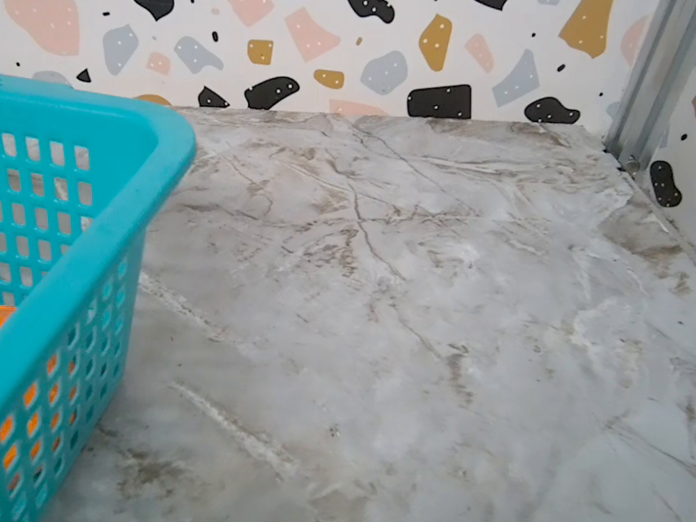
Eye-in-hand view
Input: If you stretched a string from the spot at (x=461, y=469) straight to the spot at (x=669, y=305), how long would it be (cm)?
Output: 16.9 centimeters
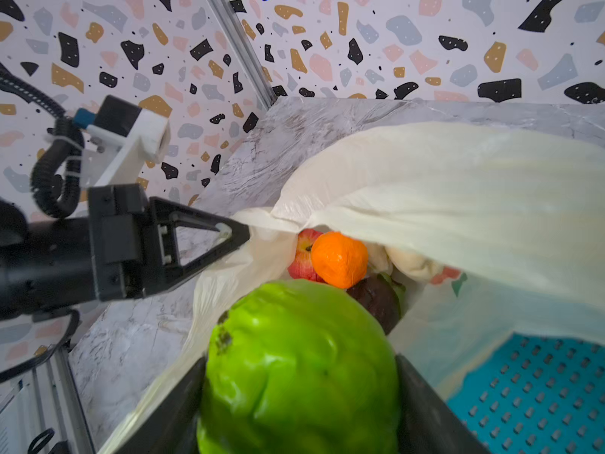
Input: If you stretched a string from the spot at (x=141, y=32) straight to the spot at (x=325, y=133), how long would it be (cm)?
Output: 39.7 centimeters
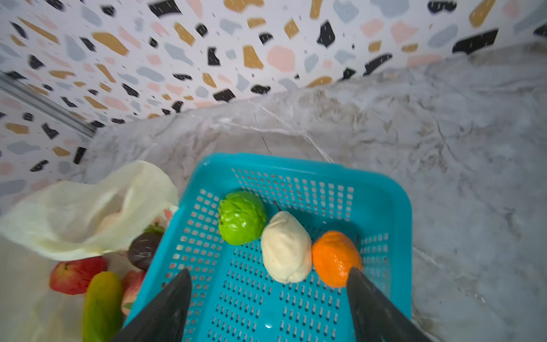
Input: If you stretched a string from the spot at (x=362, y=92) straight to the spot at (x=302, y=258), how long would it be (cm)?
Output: 30.5 centimeters
